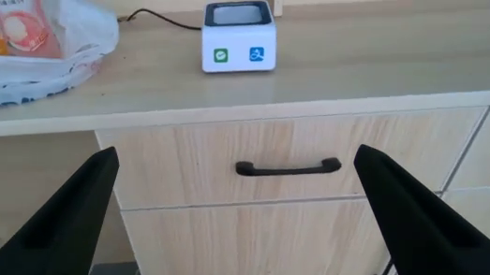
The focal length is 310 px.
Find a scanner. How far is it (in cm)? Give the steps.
Position in the image: (239, 47)
Edges: (202, 37), (277, 35)
Apparent span = sqrt((277 - 202)^2 + (37 - 35)^2) = 75 px
True span: about 9.5 cm
Depth = focal length * true span / apparent span = 310 * 9.5 / 75 = 39.3 cm
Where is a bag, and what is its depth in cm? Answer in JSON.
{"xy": [21, 76], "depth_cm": 36.5}
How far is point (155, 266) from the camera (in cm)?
52.6
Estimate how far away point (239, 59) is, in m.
0.399
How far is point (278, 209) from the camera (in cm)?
46.9
